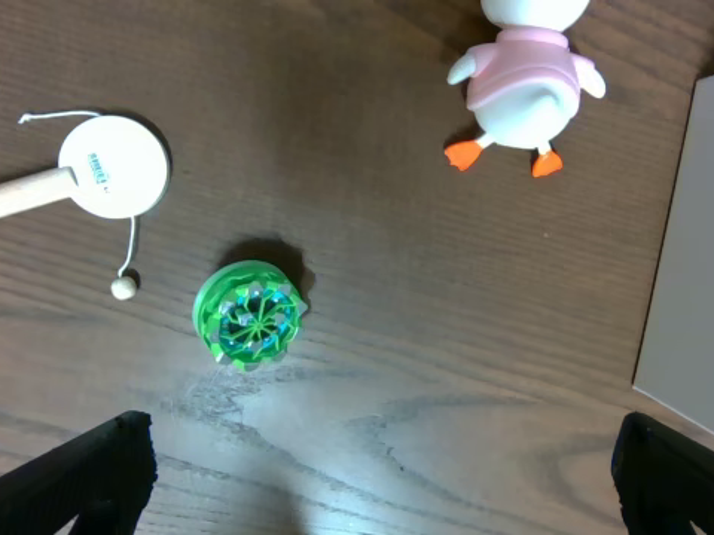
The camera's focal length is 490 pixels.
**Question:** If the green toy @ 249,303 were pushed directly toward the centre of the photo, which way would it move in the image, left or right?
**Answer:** right

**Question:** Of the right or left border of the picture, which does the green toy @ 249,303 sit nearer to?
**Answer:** left

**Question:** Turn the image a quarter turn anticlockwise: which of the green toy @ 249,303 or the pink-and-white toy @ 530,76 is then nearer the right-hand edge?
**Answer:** the green toy

